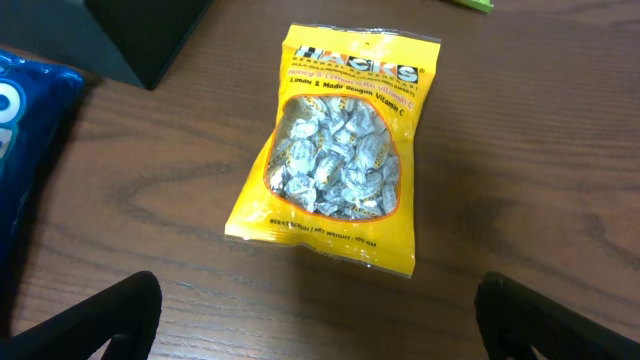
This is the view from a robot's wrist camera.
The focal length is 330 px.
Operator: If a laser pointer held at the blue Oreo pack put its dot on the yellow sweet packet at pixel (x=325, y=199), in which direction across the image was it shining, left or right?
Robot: Right
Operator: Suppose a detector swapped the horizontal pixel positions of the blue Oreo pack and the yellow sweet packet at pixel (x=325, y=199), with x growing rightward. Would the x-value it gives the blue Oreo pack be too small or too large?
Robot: Too large
